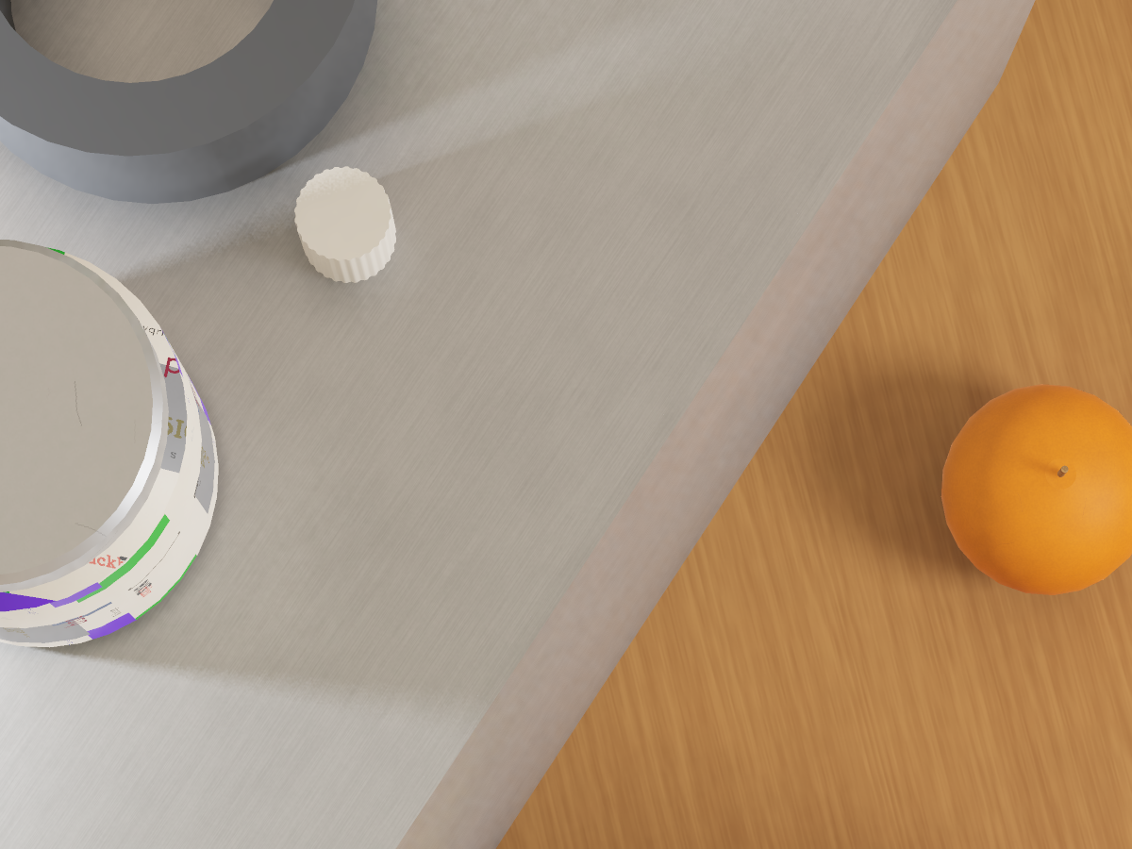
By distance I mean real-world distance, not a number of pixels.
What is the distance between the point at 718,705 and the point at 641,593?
129 millimetres

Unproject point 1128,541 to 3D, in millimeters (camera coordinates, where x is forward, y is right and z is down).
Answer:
(1237, 200, 41)

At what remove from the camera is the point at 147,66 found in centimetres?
88.5

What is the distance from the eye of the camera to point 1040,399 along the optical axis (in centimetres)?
123.9

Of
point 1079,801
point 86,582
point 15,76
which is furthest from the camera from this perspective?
point 1079,801

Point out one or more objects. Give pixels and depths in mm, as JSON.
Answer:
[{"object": "cap", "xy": [345, 224], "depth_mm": 851}]

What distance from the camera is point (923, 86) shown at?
0.958 metres

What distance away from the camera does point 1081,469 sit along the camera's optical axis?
4.013 ft

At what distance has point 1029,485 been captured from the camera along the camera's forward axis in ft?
4.013

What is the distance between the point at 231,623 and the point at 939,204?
1.711 feet

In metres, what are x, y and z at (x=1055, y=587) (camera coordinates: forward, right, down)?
(1.242, 0.175, 0.058)

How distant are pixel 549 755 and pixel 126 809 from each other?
391mm

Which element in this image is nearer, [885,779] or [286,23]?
[286,23]

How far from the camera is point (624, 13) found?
0.887 m

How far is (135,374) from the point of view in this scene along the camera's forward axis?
2.532 feet

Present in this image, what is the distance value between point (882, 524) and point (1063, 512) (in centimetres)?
9.0

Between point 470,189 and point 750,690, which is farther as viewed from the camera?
point 750,690

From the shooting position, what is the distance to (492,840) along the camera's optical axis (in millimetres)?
1222
